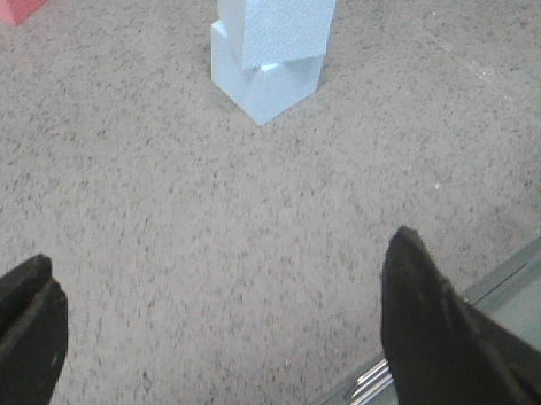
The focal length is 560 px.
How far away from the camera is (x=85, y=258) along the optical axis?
0.351 meters

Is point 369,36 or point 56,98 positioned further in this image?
point 369,36

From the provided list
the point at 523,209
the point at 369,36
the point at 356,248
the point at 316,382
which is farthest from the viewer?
the point at 369,36

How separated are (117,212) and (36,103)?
11.8 cm

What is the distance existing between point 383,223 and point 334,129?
0.276ft

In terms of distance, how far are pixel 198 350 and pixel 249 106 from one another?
0.181 metres

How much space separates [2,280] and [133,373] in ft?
0.794

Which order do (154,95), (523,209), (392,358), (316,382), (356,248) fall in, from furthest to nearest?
(154,95), (523,209), (356,248), (316,382), (392,358)

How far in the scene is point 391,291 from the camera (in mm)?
112

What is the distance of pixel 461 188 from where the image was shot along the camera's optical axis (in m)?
0.407

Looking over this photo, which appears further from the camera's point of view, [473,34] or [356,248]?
[473,34]

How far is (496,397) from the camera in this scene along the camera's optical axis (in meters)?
0.079

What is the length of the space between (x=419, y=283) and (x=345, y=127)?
0.335 meters

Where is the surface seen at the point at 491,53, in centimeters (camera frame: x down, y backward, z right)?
(-12.6, -48.6, 18.5)

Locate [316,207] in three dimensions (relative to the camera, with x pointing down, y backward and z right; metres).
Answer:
(0.003, -0.388, 0.031)

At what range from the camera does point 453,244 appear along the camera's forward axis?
382 mm

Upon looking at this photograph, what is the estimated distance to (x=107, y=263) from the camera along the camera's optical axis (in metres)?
0.351

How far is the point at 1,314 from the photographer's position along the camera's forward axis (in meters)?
0.085

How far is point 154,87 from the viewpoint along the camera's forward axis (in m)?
0.433

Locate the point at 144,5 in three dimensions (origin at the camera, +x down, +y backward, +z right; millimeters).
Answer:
(-172, -483, -110)

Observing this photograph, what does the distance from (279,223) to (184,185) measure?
0.071 metres

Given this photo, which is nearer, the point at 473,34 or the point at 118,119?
the point at 118,119

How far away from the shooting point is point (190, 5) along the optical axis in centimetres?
48.8
